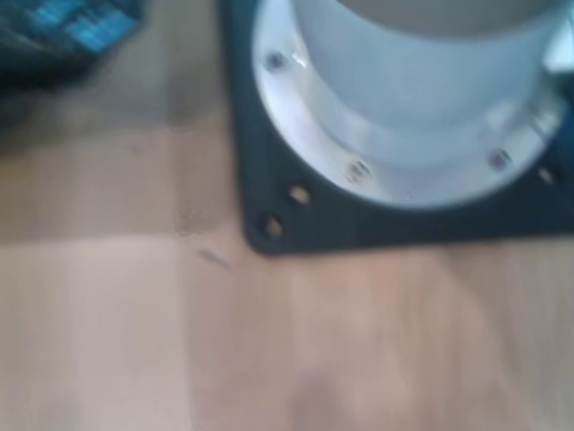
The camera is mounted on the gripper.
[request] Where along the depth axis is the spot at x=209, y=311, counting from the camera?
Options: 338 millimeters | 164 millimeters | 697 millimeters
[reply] 338 millimeters
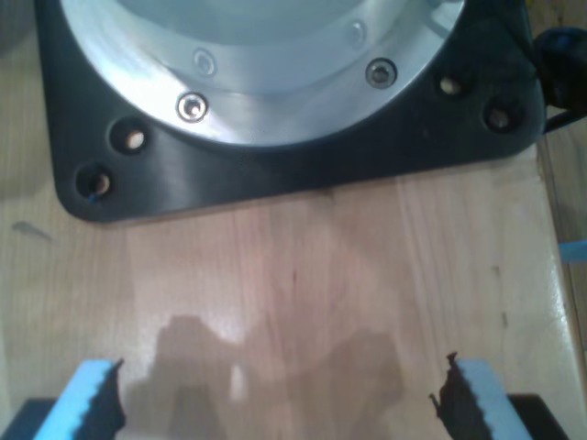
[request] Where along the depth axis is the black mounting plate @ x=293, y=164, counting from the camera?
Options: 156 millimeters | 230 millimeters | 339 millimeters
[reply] 156 millimeters
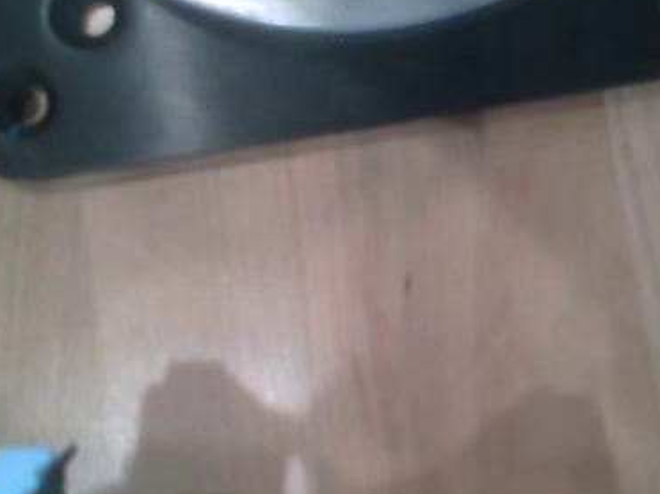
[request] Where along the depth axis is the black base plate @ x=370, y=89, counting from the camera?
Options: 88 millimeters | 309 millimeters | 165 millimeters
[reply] 165 millimeters
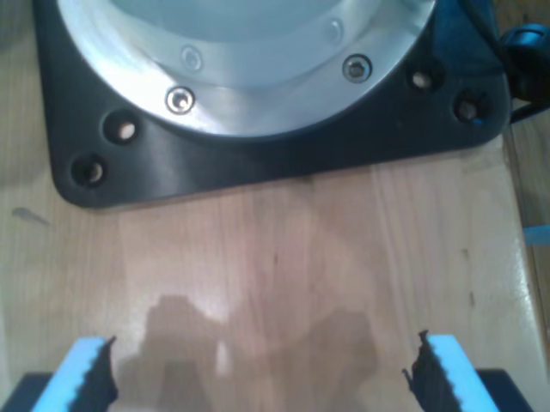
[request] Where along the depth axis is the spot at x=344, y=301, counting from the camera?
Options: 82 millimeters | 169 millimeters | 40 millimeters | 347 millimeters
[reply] 169 millimeters
